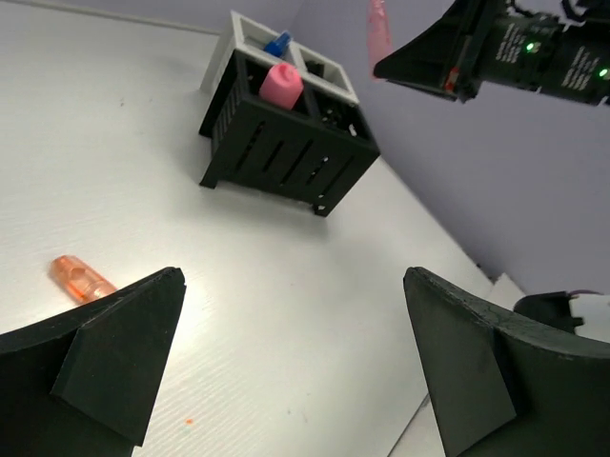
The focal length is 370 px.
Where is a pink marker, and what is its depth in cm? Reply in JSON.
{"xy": [282, 85], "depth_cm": 40.1}
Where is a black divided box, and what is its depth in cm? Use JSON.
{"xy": [308, 152], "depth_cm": 43.9}
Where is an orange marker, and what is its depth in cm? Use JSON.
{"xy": [77, 278], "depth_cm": 30.0}
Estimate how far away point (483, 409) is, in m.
0.09
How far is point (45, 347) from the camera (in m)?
0.07
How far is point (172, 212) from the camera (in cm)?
40.5
